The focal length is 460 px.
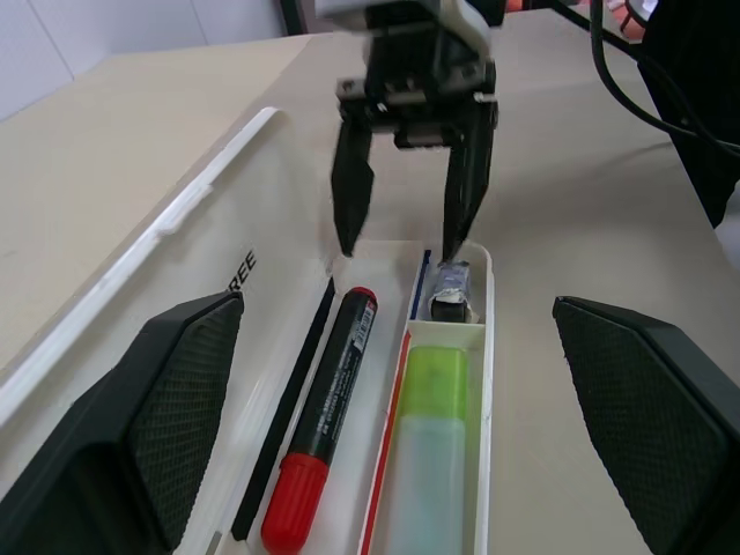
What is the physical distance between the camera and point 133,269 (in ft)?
0.407

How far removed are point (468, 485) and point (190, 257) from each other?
0.126 metres

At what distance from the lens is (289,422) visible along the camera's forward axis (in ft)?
0.640

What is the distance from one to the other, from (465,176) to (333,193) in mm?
64

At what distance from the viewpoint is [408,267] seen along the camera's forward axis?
0.250 metres

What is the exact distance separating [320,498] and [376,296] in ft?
0.343

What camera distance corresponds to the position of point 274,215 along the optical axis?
0.196 m

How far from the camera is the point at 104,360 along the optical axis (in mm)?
120

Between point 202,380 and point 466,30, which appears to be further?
point 466,30

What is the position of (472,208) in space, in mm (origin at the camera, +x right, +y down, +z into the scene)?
(46, -32, 203)

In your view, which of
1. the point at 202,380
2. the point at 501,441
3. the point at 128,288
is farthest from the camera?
the point at 501,441

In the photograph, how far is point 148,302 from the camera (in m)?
0.134

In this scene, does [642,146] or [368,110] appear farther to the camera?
[642,146]

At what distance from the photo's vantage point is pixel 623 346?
0.076 meters

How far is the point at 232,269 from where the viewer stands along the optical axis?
17.3cm

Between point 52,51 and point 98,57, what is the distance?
7.4 cm

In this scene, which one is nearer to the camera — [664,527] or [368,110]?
[664,527]

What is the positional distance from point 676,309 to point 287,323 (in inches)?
7.21

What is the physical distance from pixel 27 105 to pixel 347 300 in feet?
2.103

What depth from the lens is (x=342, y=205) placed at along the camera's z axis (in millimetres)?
225

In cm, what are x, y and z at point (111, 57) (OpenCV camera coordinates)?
(-41.4, -35.7, 71.8)

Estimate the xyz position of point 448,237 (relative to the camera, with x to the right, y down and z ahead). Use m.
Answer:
(0.036, -0.019, 0.211)

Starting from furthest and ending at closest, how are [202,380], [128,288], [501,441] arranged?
[501,441], [128,288], [202,380]
